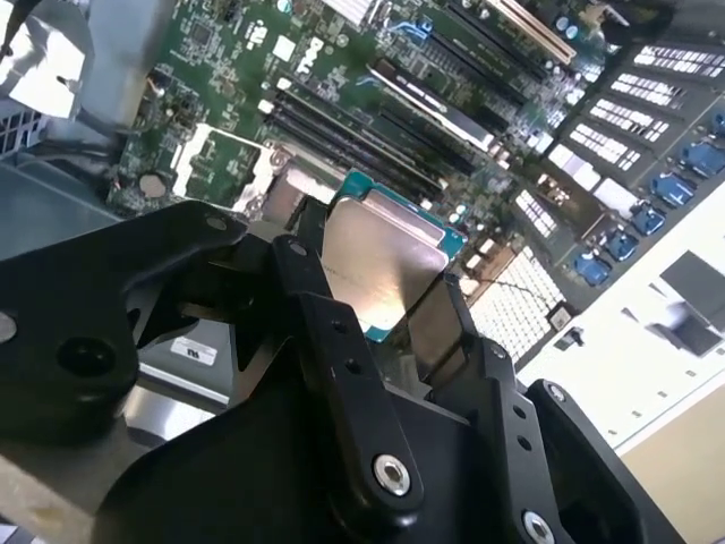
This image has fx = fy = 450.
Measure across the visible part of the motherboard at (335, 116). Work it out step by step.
Physical span ≈ 32.8 cm
Edges: (138, 116), (565, 116)
Span in pixels = 565 - 138 = 427 px
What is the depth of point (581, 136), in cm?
32.6
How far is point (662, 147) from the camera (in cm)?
25.4
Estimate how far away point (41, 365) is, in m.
0.057
